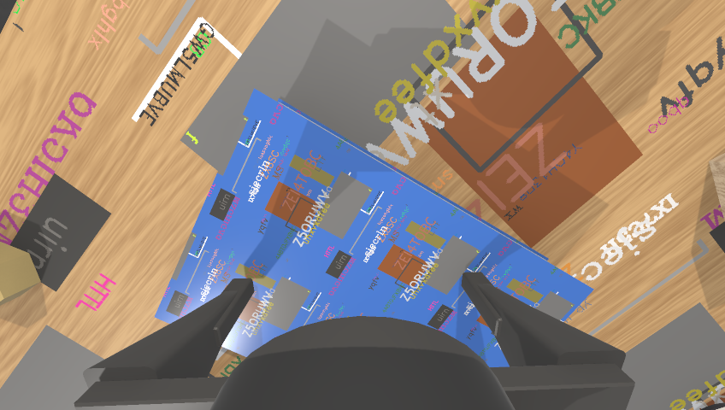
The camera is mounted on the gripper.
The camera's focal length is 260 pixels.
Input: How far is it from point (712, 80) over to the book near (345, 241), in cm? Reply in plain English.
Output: They're about 19.5 cm apart.
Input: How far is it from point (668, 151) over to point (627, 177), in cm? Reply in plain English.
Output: They're about 2.2 cm apart.
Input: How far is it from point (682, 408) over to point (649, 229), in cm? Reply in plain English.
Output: They're about 15.0 cm apart.
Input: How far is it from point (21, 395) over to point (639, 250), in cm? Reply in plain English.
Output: They're about 40.9 cm apart.
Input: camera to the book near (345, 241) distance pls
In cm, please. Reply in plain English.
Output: About 11.6 cm from the camera.
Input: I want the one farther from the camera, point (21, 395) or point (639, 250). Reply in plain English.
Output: The more distant is point (21, 395).
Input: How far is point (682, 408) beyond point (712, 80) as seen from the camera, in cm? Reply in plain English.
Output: by 5.8 cm
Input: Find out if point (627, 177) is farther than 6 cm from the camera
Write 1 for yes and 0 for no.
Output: 1
